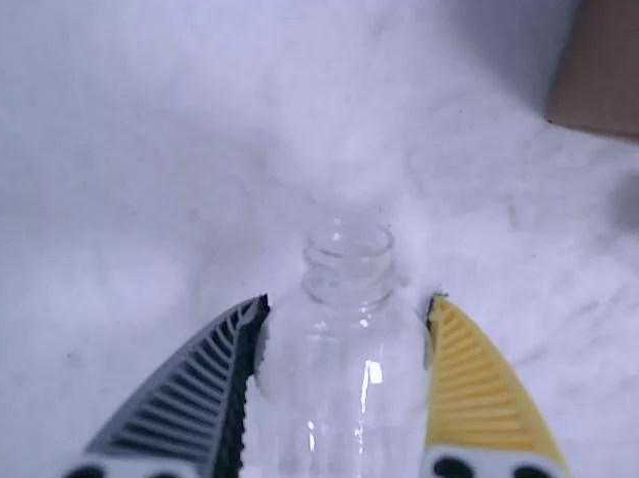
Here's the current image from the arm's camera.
For this image, determine the depth of the uncapped bottle seen at [344, 403]. (Unit: centimetres)

11.2

What's the depth to the point at [179, 279] in centimetres?

14.3

The point at [203, 350] vs the point at [91, 267], which is nearer the lens?

point at [203, 350]

